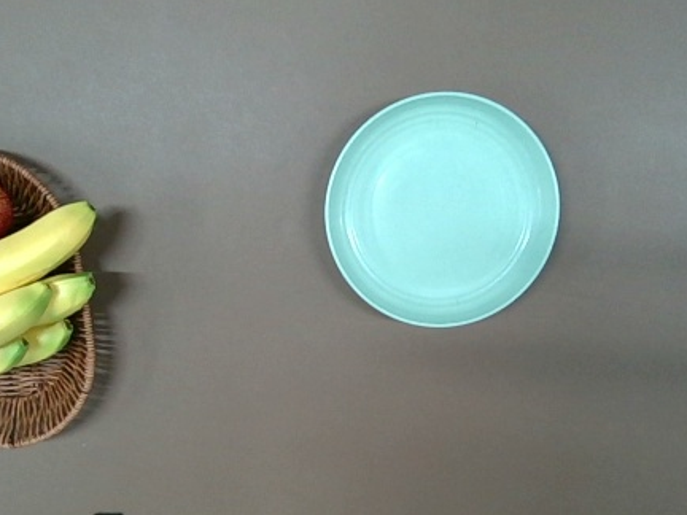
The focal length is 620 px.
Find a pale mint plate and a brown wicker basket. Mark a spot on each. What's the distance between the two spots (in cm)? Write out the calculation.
Pale mint plate: pixel (442, 207), depth ~ 54.4 cm
Brown wicker basket: pixel (18, 409), depth ~ 59.7 cm
Difference in the image plane ~ 44.6 cm
Depth difference = 59.7 - 54.4 = 5.3 cm
Distance = sqrt(difference in the image plane**2 + depth difference**2) = sqrt(44.6**2 + 5.3**2) = 44.9 cm
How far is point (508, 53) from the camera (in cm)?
51.7
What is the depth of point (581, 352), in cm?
57.3
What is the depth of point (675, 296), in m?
0.558
